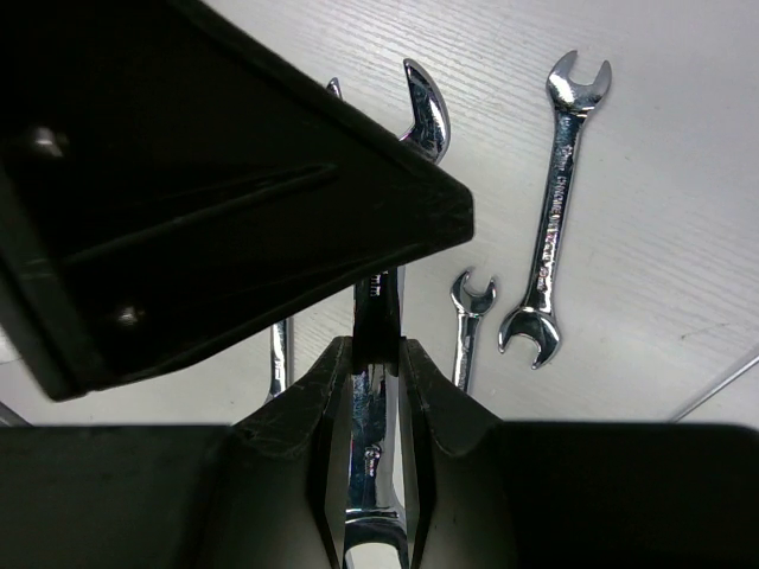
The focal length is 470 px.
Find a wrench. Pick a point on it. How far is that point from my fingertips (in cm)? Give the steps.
Where the fingertips would meet: at (375, 348), depth ≈ 14.9 cm
Wrench: at (530, 320), depth ≈ 24.3 cm
Ahead = object depth - fingertip depth = 24.3 - 14.9 = 9.4 cm
Right of the fingertips ≈ 8.1 cm
Down from the fingertips ≈ -0.1 cm
Distance = sqrt(ahead^2 + right^2 + down^2) = sqrt(9.4^2 + 8.1^2 + (-0.1)^2) = 12.4 cm
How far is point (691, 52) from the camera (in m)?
0.21
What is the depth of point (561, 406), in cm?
24.4
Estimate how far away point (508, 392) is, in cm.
25.2
